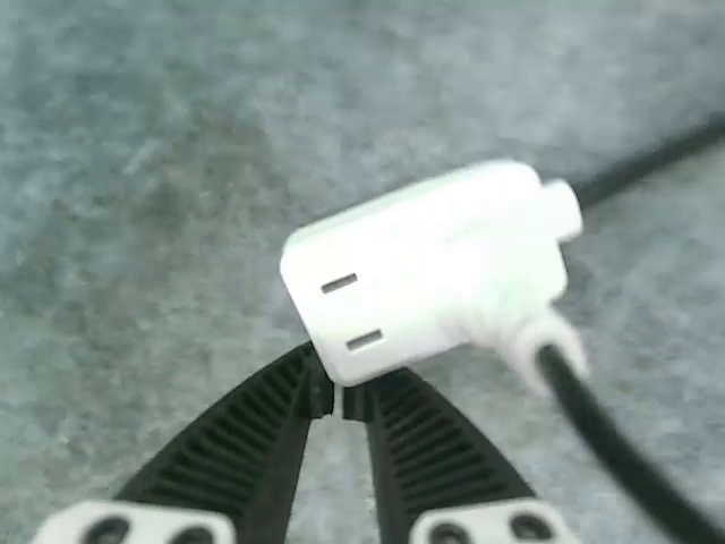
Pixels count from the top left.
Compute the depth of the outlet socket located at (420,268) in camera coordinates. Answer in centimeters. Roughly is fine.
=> about 10 cm
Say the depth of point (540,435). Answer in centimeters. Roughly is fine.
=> about 14 cm
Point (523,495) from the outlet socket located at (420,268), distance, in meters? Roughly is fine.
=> about 0.04 m
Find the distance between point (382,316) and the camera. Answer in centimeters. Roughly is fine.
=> about 11 cm
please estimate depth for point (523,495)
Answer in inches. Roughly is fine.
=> about 3 in
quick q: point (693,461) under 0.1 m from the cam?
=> no
